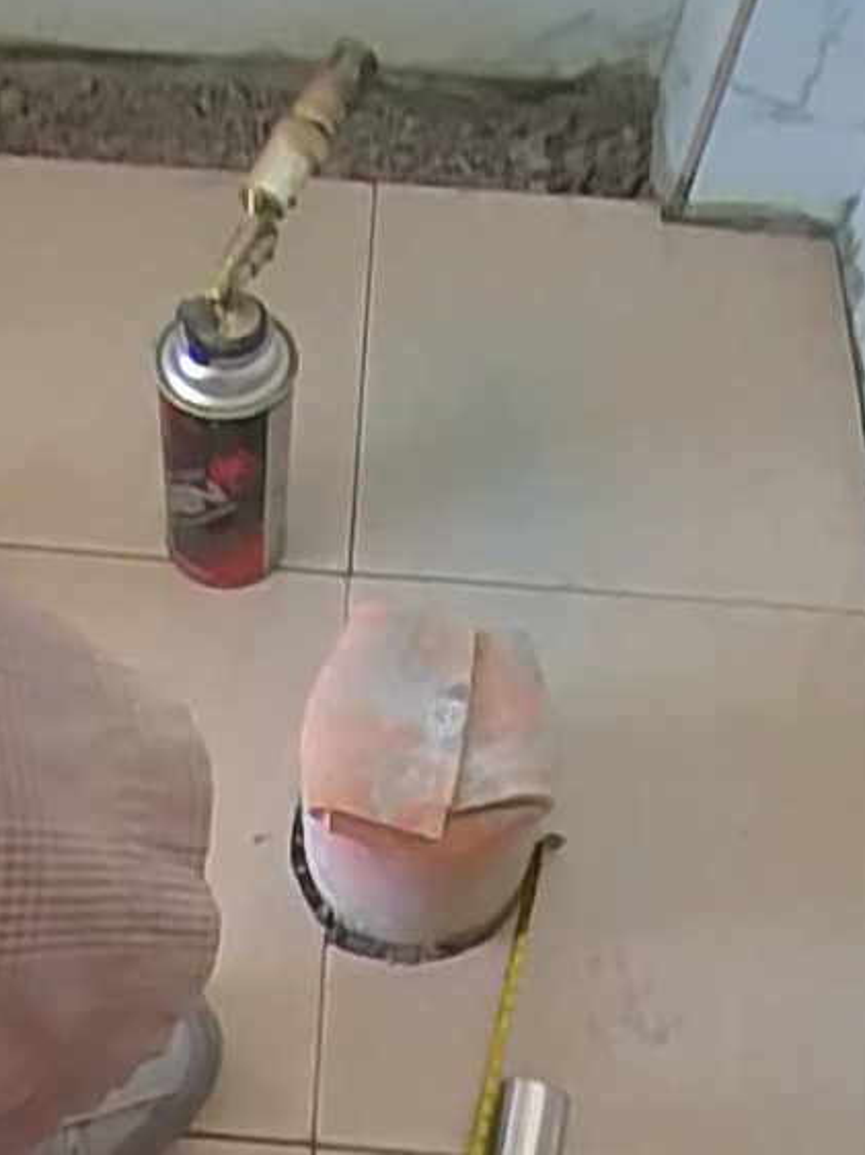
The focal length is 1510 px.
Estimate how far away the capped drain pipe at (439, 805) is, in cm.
67.3
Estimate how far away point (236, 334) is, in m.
0.710
